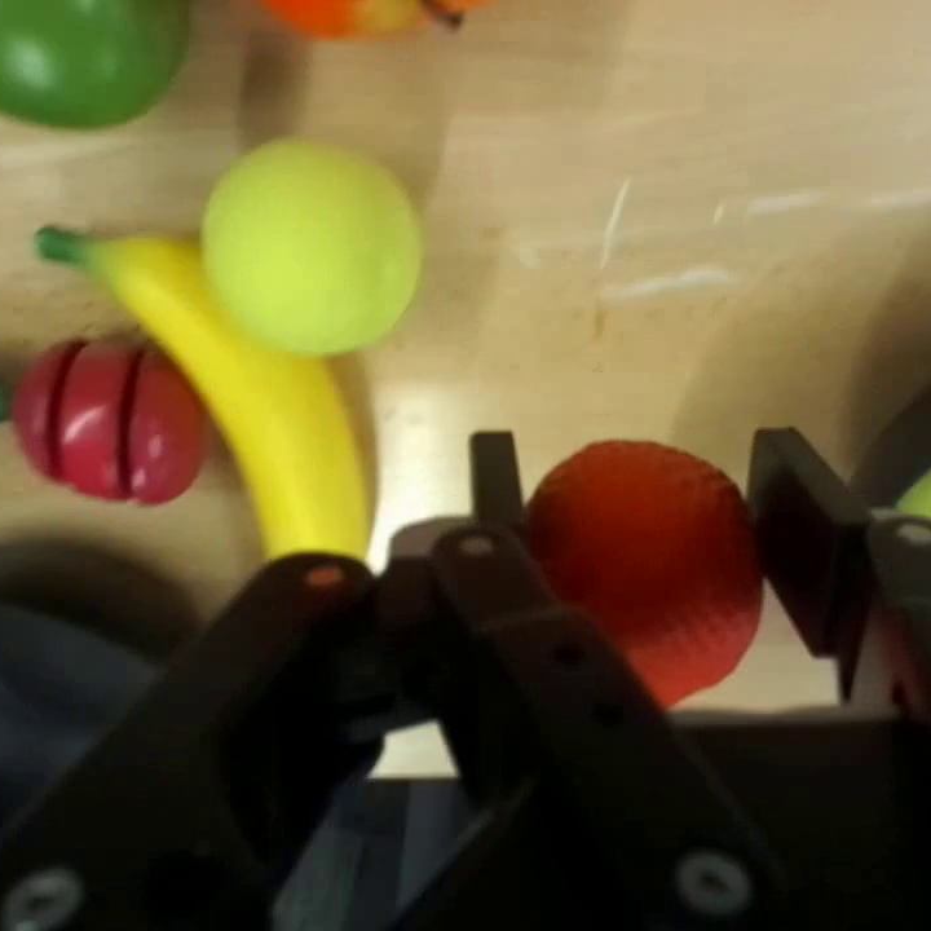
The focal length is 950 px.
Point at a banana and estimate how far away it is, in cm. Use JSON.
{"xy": [267, 389], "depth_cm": 28.9}
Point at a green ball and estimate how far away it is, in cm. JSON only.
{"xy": [312, 241], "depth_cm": 24.8}
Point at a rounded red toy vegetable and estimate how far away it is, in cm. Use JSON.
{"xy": [105, 405], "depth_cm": 28.5}
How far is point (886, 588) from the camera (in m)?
0.11
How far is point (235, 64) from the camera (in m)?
0.28
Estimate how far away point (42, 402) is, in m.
0.29
